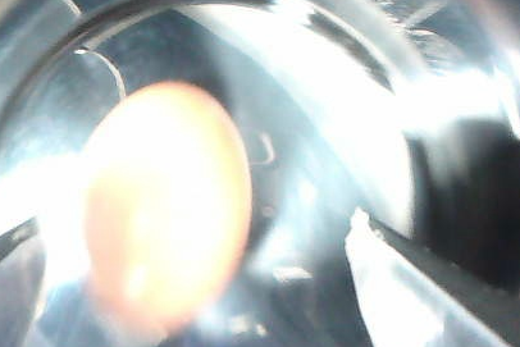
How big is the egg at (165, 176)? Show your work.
Physical size ≈ 5.4 cm
Opposite edges: (164, 83), (169, 333)
Size in the image = √((169 − 164)² + (333 − 83)²) = 250 px
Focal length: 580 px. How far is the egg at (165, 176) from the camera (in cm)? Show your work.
Distance = focal length × physical size / size in the image = 580 × 5.4 / 250 = 12.5 cm
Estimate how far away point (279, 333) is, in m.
0.18
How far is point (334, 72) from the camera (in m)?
0.19
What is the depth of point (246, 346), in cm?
18.3
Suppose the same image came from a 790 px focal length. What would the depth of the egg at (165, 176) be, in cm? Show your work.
Distance = focal length × physical size / size in the image = 790 × 5.4 / 250 = 17.1 cm
